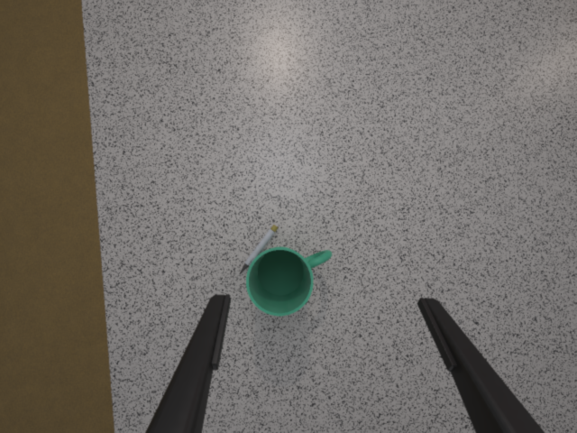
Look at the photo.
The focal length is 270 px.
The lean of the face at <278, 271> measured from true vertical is 90°.
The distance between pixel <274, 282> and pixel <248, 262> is 5 centimeters.
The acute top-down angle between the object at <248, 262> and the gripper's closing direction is 55°.
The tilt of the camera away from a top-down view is 6°.
